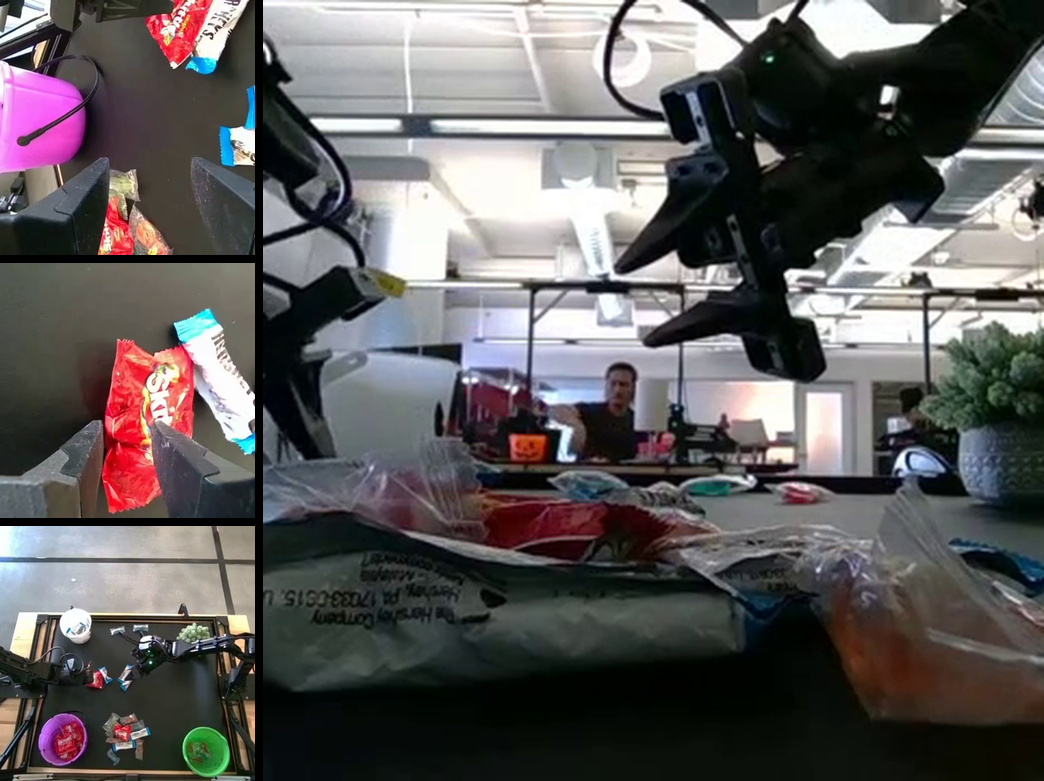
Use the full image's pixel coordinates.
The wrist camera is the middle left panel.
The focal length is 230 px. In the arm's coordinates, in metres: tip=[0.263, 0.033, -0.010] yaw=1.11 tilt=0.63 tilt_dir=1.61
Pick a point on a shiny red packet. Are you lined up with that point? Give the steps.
Shiny red packet: pixel (145, 422)
Spot straight below the gripper: (128, 432)
Offset right in the image ~ 0.004 m
Offset up in the image ~ 0.006 m
Image right, in the arm's axes = (cos(yaw), sin(yaw)) = (cos(1.11), sin(1.11)) = (0.445, 0.896)
Image up, in the arm's axes = (-sin(yaw), cos(yaw)) = (-0.896, 0.445)
Move = offset right * image right + offset up * image up = 0.004 * (0.445, 0.896) + 0.006 * (-0.896, 0.445) = (-0.004, 0.006) m
Goal = tip + move = (0.263, 0.033) + (-0.004, 0.006) = (0.259, 0.039) m
Length of the move = sqrt((-0.004)**2 + 0.006**2) = 0.007 m
Lined up (within 0.02 m)? 0.007 < 0.02, so yes
